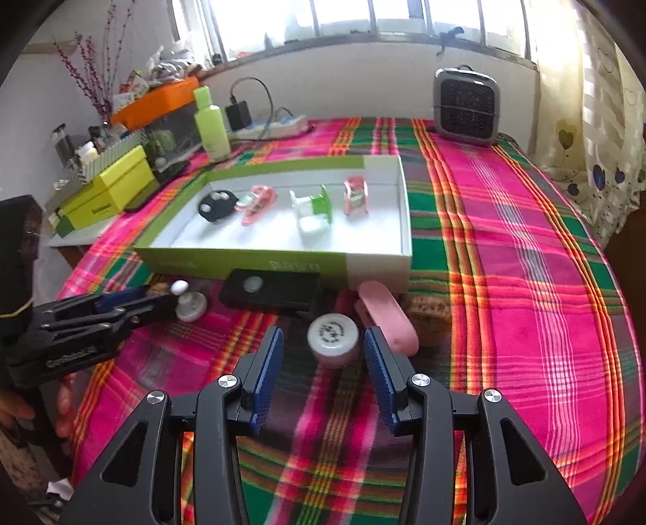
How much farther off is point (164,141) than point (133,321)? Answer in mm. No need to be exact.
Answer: 375
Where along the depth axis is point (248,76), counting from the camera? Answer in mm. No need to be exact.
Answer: 509
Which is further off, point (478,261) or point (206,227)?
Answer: point (206,227)
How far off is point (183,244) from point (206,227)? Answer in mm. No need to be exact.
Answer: 31
